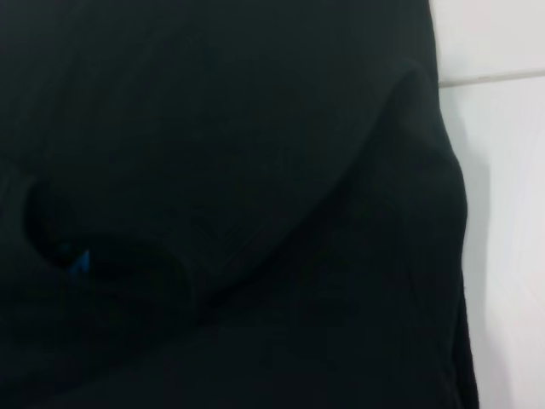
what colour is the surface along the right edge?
white or very pale grey

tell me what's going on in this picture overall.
a piece of dark cloth fills most of the view, with a long curved fold running across it. there's a small blue patch inside an opening at the lower left. on the right you can see a pale surface with a thin line across it.

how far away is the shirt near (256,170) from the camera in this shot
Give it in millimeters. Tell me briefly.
I'd say 292 mm.

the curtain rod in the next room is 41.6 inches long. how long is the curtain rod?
the curtain rod is 41.6 inches long.

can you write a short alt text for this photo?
a close-up of dark, loosely folded fabric lying on a pale surface.

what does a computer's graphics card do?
it handles the work of drawing images and video so they can be shown on the screen.

